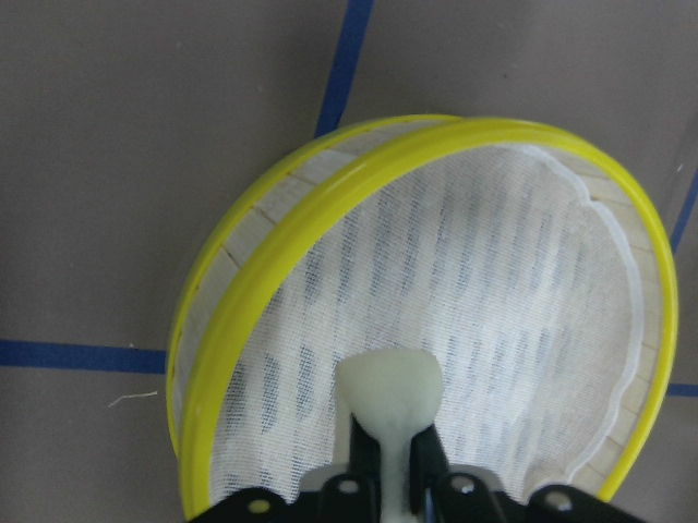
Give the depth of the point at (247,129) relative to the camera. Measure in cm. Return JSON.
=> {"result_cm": 19.3}
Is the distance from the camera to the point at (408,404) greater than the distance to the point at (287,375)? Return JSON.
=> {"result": false}
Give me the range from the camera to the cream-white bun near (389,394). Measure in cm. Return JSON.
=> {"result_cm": 13.9}
